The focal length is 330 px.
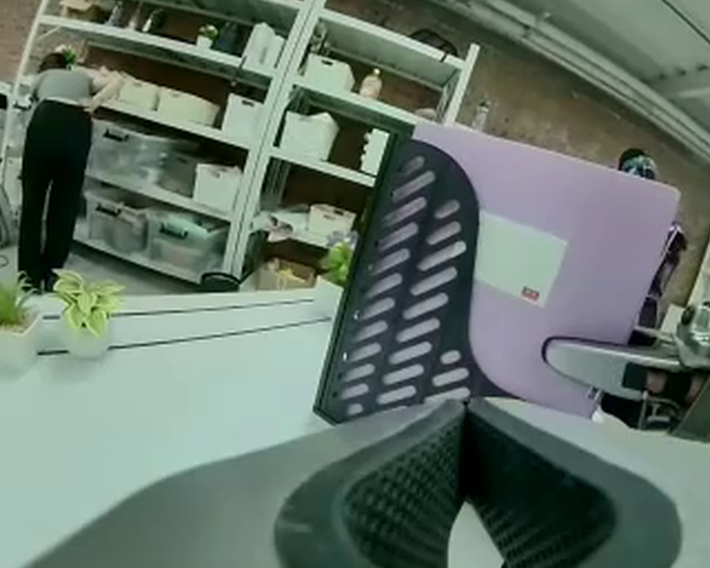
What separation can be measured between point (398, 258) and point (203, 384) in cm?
27.3

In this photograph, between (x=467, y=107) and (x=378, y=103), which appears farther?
(x=467, y=107)

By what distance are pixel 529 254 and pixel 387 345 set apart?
165 mm

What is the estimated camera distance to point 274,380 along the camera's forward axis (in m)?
0.441

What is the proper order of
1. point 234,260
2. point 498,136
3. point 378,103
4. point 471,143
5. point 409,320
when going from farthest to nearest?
point 498,136 > point 234,260 > point 378,103 > point 409,320 > point 471,143

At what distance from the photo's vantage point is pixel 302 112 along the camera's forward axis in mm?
2385

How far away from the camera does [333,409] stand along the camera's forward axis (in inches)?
15.35

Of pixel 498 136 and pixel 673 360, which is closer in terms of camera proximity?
pixel 673 360

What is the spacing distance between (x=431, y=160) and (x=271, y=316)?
0.398 meters

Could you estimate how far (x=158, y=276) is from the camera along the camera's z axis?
2247 mm

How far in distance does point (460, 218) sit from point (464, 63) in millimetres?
1980

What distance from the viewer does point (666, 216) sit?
0.173 metres

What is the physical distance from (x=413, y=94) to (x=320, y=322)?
2.382 metres

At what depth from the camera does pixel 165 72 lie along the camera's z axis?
2337mm

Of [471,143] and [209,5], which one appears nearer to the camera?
[471,143]

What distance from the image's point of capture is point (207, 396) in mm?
384

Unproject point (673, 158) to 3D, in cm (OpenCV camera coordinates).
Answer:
(337.9, -132.0, 238.4)

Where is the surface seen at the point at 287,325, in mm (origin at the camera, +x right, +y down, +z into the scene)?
(-111, 67, 571)

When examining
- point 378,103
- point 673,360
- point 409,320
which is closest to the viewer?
point 673,360

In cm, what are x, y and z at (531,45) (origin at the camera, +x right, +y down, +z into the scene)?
(132.9, -195.5, 203.9)

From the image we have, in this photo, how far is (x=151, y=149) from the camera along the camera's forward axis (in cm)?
200.8

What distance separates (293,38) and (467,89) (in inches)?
57.33

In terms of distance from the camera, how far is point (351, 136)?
2470mm
